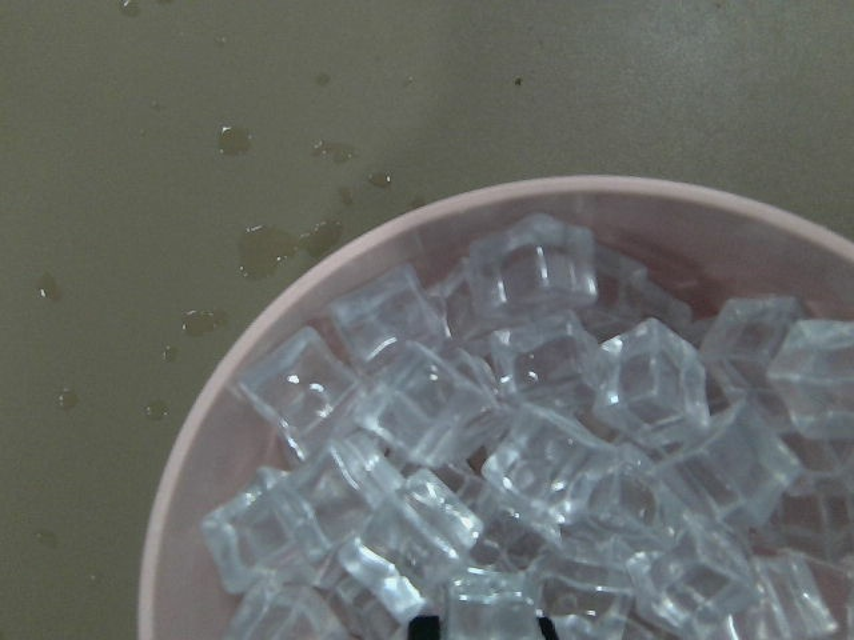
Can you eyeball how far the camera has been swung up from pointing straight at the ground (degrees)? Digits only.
9
